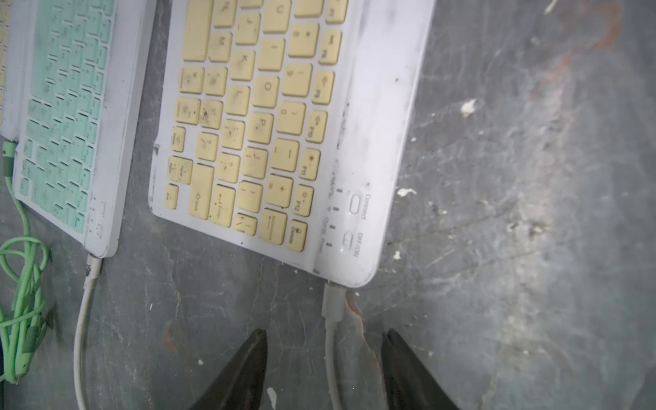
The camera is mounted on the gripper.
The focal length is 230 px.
Tell me whether the green keyboard at (73, 23) is above or below the gripper axis in the wrist view, and how far.
(a) 126 millimeters down
(b) 126 millimeters up
Answer:
b
Tell me whether the wireless keyboard at (265, 62) is above or below the gripper axis in the wrist view, and how far.
(a) 97 millimeters up
(b) 97 millimeters down
Answer:
a
would 100 millimeters of forward travel leave the gripper short of the green keyboard at (73, 23)
(a) No
(b) Yes
Answer:
b
how far in front of the tool tip is the wireless keyboard at (265, 62), along the approach
(a) 134 millimeters
(b) 247 millimeters
(c) 39 millimeters
(d) 72 millimeters
Answer:
d
Please say whether the wireless keyboard at (265, 62) lies to the right of the robot's hand.
(a) Yes
(b) No
Answer:
b
